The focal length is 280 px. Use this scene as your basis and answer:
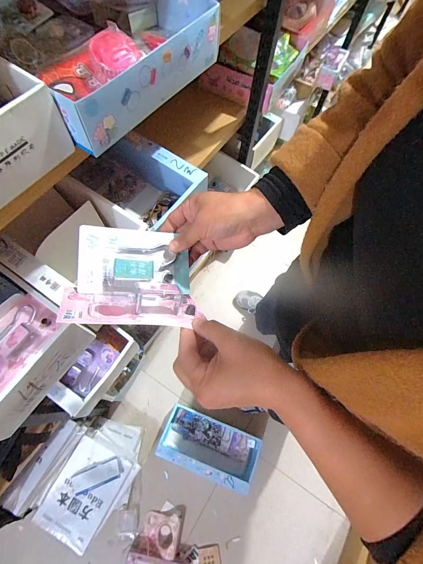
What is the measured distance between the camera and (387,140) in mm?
211

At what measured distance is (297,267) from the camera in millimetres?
948

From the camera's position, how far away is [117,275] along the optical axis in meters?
0.307

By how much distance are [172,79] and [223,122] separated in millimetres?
391

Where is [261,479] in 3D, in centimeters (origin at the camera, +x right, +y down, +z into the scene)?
(18.2, 71.5, 100.3)

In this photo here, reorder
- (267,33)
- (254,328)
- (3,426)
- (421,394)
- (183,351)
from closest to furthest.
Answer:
(421,394) → (183,351) → (3,426) → (267,33) → (254,328)

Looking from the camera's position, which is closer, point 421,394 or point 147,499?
point 421,394

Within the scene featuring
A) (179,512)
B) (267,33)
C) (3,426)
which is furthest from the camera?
(179,512)

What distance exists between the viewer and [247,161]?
880 millimetres

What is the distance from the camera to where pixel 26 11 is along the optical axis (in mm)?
409

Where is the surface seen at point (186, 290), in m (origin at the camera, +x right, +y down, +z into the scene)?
(-0.031, 0.011, 0.351)

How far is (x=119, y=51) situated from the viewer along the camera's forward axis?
32.6 centimetres

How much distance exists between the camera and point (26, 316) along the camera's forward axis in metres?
0.419

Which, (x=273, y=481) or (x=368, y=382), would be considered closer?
(x=368, y=382)

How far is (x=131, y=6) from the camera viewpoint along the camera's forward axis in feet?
1.297

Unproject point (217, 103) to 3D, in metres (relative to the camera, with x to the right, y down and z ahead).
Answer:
(0.016, -0.478, 0.742)

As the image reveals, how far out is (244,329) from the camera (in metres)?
1.192

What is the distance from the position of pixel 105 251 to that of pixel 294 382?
0.810 ft

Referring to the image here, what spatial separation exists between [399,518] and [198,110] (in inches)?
33.48

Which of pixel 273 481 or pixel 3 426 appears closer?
pixel 3 426

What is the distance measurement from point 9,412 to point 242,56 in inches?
34.90

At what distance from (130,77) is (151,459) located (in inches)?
44.76

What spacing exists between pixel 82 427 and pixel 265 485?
67.2 cm
